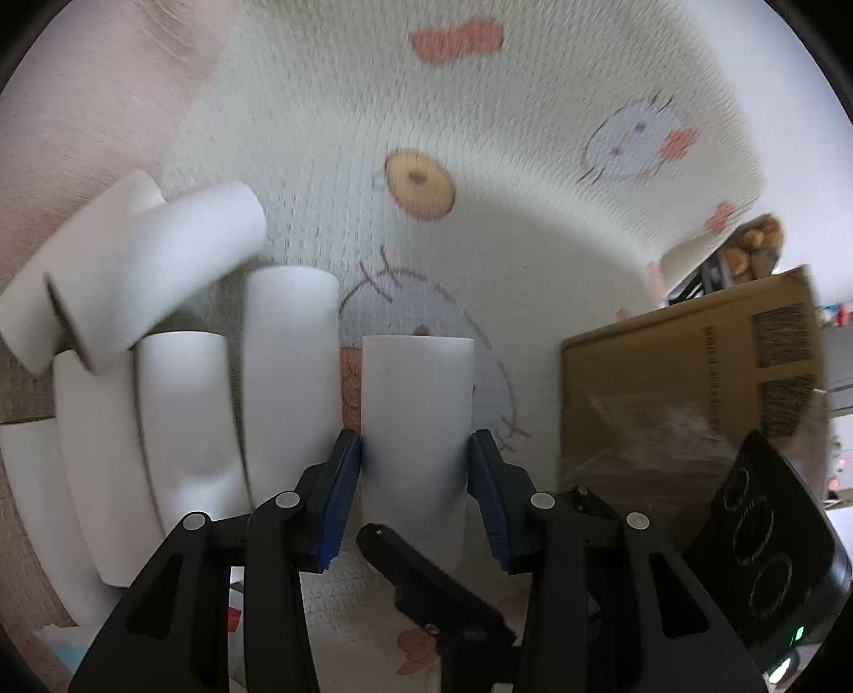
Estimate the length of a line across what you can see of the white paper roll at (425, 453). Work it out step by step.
Actual size ≈ 3.7 cm
Opposite edges: (364, 452), (466, 454)
Size in pixels = √((466 - 364)² + (454 - 452)²) = 102 px
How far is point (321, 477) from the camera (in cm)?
9.1
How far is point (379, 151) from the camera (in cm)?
19.4
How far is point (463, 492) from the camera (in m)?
0.122
